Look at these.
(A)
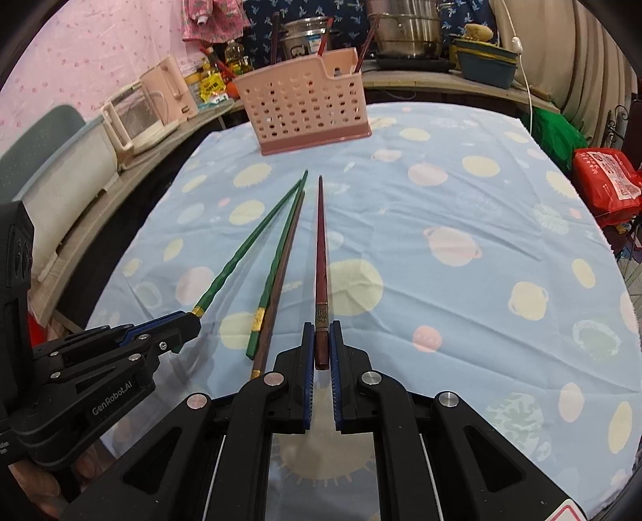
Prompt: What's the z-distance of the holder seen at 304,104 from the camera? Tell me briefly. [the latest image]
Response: Somewhere near 30.6 centimeters.

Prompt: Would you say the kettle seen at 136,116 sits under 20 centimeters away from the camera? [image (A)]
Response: No.

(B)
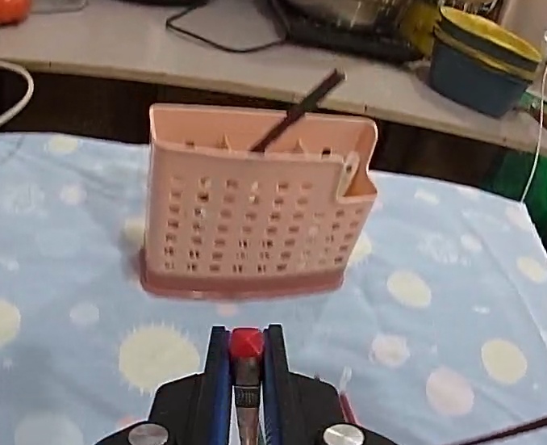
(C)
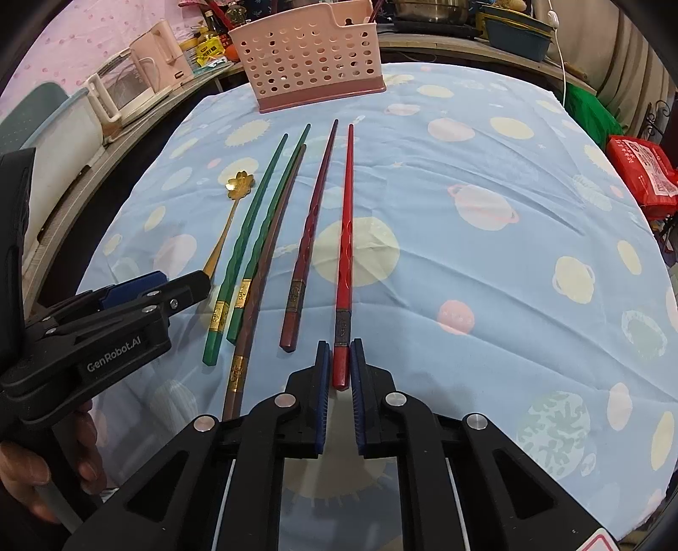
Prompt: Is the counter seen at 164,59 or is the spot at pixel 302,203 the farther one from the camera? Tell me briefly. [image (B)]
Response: The counter seen at 164,59 is more distant.

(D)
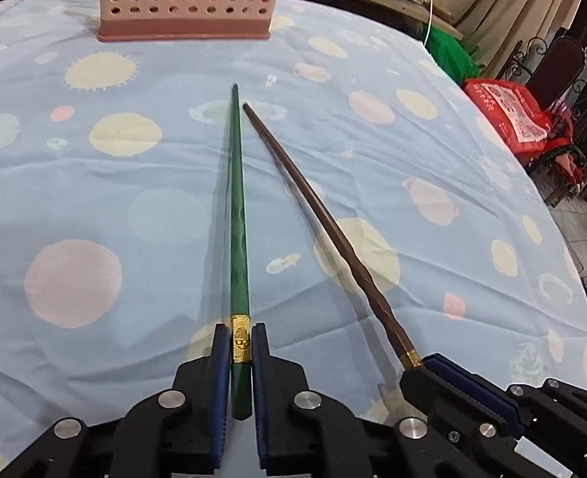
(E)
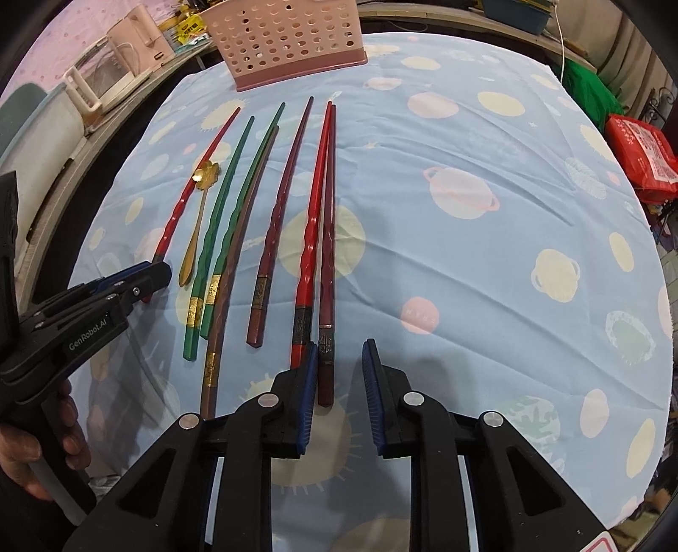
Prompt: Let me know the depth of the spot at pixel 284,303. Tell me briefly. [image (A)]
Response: 19.1 centimeters or so.

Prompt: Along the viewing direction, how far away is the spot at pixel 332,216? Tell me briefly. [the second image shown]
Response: The depth is 39.8 centimeters.

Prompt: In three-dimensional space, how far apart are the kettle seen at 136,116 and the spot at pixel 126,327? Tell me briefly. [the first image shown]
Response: ~69.0 centimeters

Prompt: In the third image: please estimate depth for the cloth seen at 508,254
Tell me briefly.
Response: 13.6 centimeters or so.

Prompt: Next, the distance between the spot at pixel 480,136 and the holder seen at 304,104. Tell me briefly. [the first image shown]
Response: Roughly 28.1 centimeters.

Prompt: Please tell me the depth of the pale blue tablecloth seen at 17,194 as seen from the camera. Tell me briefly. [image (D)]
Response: About 14.5 centimeters from the camera.

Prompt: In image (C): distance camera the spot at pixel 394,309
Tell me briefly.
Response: Estimated at 13.4 centimeters.

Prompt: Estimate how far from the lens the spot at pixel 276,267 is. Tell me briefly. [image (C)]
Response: Approximately 16.1 centimeters.

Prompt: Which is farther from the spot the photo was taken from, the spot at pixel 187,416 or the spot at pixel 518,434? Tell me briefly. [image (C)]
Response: I'd go with the spot at pixel 187,416.

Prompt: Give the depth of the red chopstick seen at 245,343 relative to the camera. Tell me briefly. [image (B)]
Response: Somewhere near 11.7 centimeters.

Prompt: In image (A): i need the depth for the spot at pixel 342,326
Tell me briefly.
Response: Its depth is about 16.9 centimeters.

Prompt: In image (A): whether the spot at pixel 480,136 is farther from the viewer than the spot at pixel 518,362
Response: Yes.

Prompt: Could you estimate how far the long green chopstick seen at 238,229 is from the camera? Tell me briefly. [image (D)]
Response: Around 16.7 centimeters.

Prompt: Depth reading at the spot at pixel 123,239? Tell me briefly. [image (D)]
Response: Roughly 15.5 centimeters from the viewpoint.

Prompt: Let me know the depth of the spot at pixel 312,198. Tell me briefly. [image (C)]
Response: That's 18.6 centimeters.

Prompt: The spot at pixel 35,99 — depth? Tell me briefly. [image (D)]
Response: About 18.9 centimeters.

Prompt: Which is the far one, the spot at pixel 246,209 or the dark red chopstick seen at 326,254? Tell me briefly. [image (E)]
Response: The spot at pixel 246,209 is the farther one.

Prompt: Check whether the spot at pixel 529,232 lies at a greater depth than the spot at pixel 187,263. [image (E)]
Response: No.

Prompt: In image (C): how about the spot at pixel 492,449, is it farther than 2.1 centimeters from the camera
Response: Yes.

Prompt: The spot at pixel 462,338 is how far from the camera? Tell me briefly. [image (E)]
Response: Approximately 11.8 centimeters.

